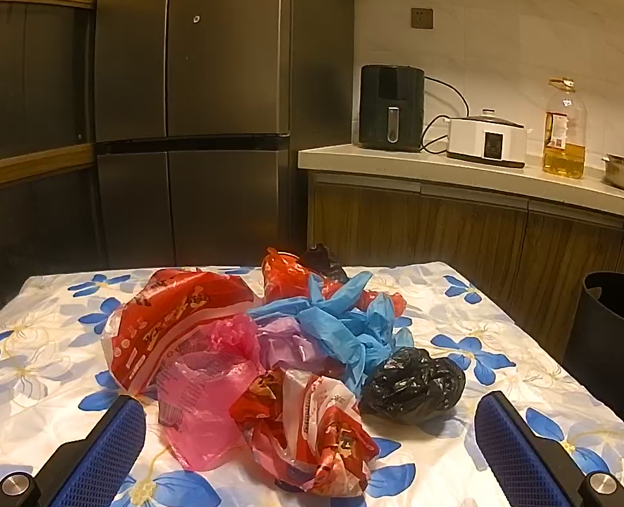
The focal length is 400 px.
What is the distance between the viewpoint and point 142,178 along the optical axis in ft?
3.836

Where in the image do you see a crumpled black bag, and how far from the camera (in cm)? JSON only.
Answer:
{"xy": [411, 384], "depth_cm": 30.1}

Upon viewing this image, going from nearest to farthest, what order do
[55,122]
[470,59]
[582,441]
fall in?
[582,441] → [55,122] → [470,59]

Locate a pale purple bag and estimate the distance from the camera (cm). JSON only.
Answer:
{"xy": [281, 348], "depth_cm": 33.9}

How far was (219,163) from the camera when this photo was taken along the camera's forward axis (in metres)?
1.056

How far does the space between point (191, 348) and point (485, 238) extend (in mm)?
906

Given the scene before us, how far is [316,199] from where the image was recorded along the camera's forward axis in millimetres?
1140

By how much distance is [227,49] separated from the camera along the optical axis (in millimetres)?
948

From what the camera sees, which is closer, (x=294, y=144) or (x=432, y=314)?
(x=432, y=314)

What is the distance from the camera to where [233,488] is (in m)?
0.239

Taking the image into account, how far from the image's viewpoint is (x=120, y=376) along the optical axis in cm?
28.9

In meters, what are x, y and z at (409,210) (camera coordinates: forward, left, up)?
(1.057, -0.260, 0.117)

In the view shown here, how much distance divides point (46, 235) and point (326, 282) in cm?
123.6

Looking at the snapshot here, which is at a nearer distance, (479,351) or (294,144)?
(479,351)

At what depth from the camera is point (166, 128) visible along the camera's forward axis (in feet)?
3.556

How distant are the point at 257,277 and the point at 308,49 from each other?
77.7 cm

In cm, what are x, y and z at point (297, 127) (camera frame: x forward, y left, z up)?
(108.7, 3.8, 35.3)

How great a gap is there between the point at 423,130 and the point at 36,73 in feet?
4.450

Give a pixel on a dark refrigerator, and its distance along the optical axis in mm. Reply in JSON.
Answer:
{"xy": [213, 78], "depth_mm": 987}

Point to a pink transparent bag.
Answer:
[206, 401]

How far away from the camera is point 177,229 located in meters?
1.172
